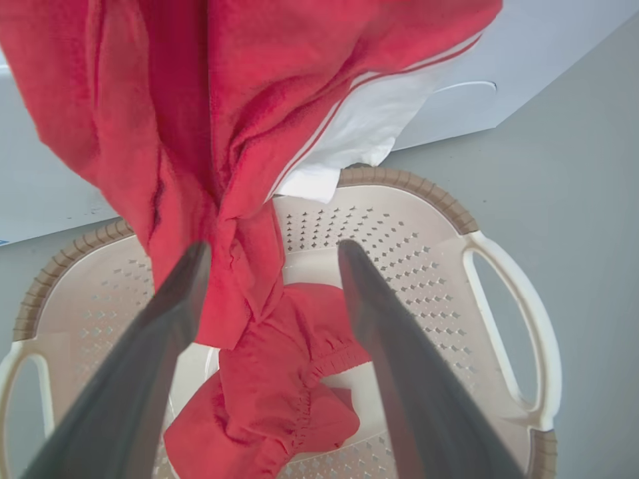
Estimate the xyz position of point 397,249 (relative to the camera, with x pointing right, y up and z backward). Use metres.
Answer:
(0.066, -0.009, -0.289)

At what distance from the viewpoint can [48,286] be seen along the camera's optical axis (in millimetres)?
190

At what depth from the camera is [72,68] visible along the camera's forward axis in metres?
0.090

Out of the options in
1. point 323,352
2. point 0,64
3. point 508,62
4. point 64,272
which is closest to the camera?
point 0,64

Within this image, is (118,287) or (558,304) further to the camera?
(558,304)

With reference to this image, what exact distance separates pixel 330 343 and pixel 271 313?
0.064m

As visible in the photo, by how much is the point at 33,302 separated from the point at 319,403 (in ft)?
0.775

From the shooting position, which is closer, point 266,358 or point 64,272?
point 64,272

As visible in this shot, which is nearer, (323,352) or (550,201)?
(323,352)

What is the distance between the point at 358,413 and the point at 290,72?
1.018 feet

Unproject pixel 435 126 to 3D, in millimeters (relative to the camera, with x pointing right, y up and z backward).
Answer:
(107, 106, -316)

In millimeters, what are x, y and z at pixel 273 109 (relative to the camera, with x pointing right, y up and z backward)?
(-21, 59, -144)

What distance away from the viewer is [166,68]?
0.380 feet

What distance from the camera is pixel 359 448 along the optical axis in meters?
0.306

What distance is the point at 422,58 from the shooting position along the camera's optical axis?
0.162 m

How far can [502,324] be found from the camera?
0.371 m

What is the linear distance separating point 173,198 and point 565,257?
0.420 metres

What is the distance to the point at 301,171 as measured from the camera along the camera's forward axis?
20.1 centimetres

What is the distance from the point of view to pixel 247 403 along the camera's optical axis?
241 mm

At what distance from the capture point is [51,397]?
0.619 feet

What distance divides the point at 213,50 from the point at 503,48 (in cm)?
19.7

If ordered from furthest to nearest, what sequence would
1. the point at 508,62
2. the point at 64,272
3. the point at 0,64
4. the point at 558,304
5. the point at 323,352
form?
the point at 558,304
the point at 323,352
the point at 508,62
the point at 64,272
the point at 0,64

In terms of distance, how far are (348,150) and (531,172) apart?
30.6 cm
